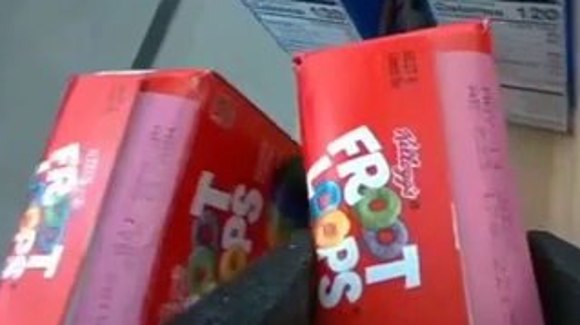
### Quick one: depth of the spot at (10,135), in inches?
I'd estimate 74.8in.

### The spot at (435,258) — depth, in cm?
Roughly 8.8cm from the viewpoint.

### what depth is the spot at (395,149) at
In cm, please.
Roughly 9.5cm.

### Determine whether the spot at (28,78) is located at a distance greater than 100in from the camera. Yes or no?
No.

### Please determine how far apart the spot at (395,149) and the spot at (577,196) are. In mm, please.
The distance is about 135mm.

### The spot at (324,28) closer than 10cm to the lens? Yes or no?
No.

